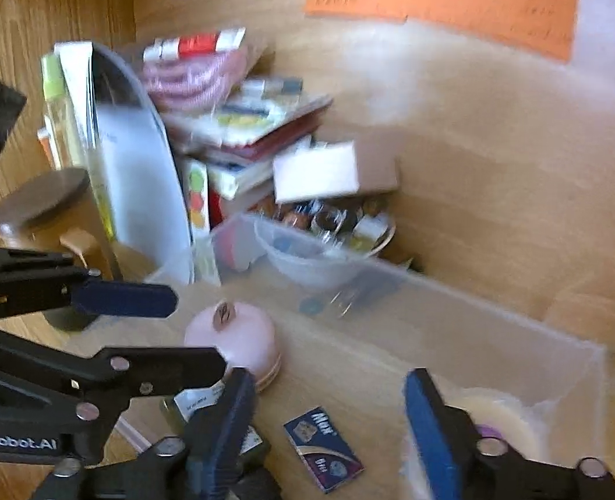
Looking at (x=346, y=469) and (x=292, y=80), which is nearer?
(x=346, y=469)

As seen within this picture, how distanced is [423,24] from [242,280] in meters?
0.240

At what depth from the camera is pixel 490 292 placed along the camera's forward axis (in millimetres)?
285

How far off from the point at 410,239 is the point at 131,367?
0.256 metres

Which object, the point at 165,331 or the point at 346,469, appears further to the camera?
the point at 165,331

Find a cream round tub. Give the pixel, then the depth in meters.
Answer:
(501, 428), 0.127 meters

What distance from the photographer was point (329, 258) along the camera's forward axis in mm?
228

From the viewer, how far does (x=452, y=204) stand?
0.274 meters

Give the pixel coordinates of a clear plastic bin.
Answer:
[573,362]

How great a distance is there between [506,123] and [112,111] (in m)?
0.311

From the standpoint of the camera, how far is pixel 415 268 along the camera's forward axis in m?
0.308

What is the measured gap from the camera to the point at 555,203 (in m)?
0.221

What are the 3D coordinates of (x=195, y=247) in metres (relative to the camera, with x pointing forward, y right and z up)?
(0.226, -0.073, 0.002)

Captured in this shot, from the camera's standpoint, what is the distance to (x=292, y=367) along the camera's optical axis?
23.7cm

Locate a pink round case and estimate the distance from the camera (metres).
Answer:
[233,332], 0.206 metres

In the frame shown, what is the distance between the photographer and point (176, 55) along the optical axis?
0.261 metres

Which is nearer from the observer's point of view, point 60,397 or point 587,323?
point 60,397

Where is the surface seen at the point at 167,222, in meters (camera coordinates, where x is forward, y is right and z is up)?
(0.290, -0.119, 0.025)

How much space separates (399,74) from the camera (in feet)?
0.814

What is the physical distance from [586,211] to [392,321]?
171 mm
